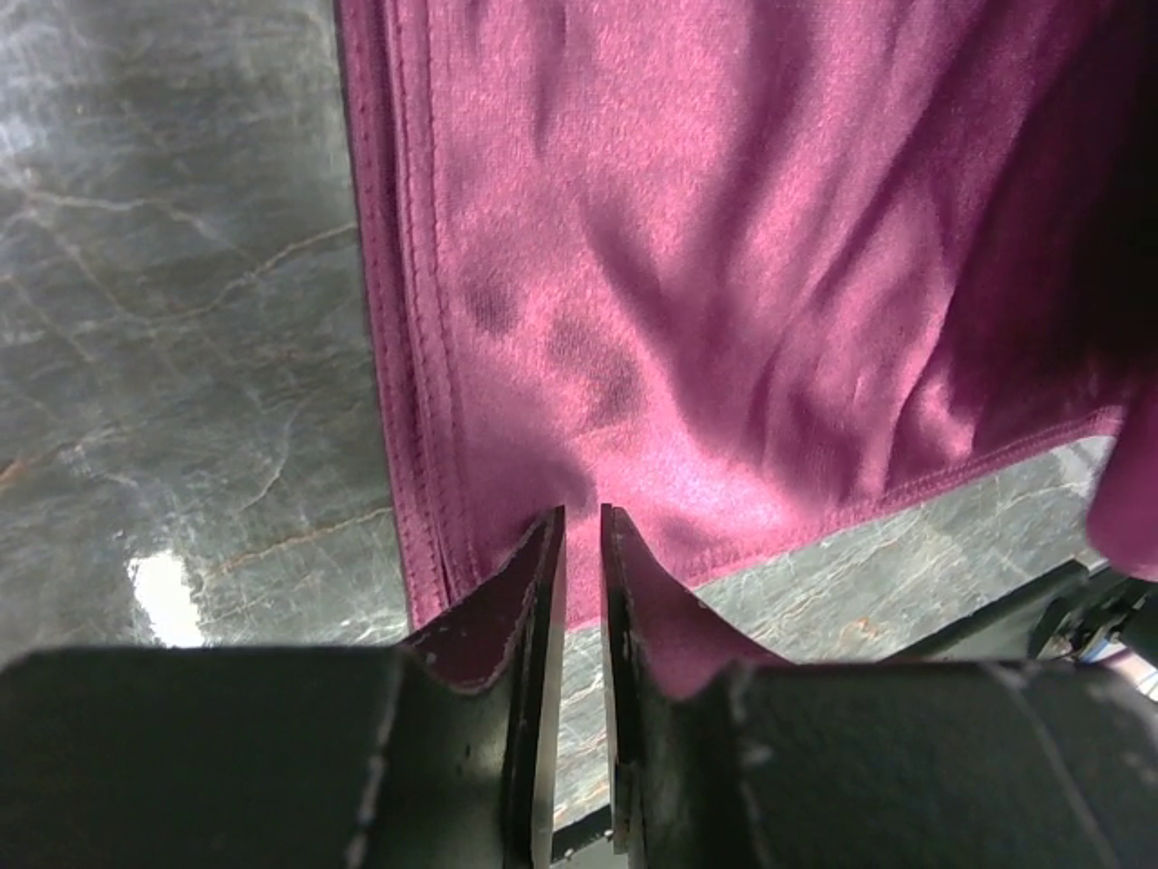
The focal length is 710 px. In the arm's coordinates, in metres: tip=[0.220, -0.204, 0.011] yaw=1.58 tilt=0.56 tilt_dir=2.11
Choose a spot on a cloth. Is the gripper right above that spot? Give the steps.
Cloth: pixel (749, 272)
Where the gripper would land: (568, 510)
Offset right in the image ~ 0.042 m
Offset up in the image ~ 0.046 m
Image right, in the arm's axes = (cos(yaw), sin(yaw)) = (cos(1.58), sin(1.58)) = (-0.009, 1.000)
Image up, in the arm's axes = (-sin(yaw), cos(yaw)) = (-1.000, -0.009)
Move = offset right * image right + offset up * image up = 0.042 * (-0.009, 1.000) + 0.046 * (-1.000, -0.009) = (-0.046, 0.042) m
Goal = tip + move = (0.220, -0.204) + (-0.046, 0.042) = (0.174, -0.162) m
Distance to move = sqrt((-0.046)**2 + 0.042**2) = 0.062 m
Lined up (within 0.02 m)? 0.062 >= 0.02, so no
